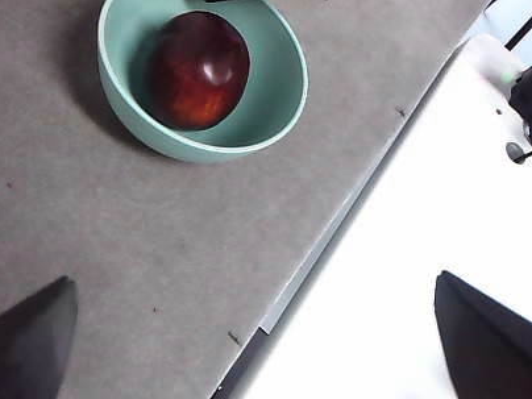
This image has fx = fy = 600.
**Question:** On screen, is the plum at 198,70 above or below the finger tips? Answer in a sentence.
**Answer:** The plum at 198,70 appears above the finger tips in the picture.

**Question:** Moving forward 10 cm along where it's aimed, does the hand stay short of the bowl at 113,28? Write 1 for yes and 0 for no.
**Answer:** 1

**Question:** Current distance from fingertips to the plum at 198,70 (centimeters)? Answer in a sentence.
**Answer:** Right now, the plum at 198,70 is 20.7 cm from the gripper tips.

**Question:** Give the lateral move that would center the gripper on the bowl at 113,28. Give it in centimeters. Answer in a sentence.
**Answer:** The left-right offset of the bowl at 113,28 with respect to the end effector is 8.1 cm left.

